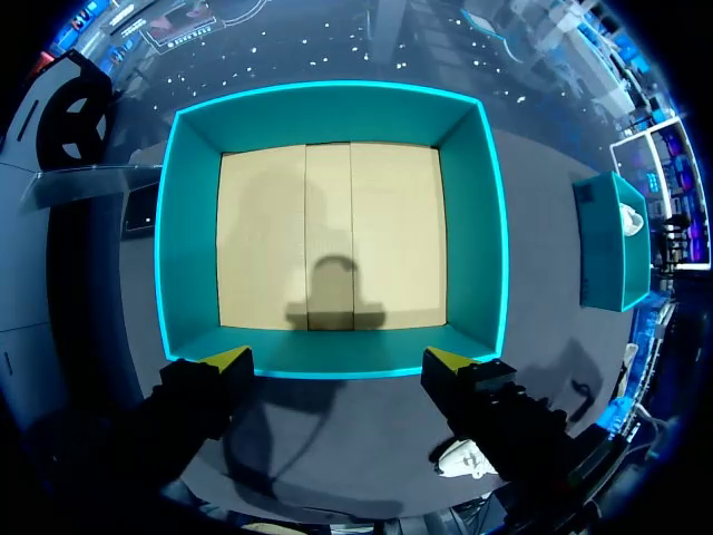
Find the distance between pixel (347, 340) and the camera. 0.291 m from the camera.
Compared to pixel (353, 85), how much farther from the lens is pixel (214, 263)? Around 0.127 m deeper.
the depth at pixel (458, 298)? 0.303 m, roughly.
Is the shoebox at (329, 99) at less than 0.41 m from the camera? yep
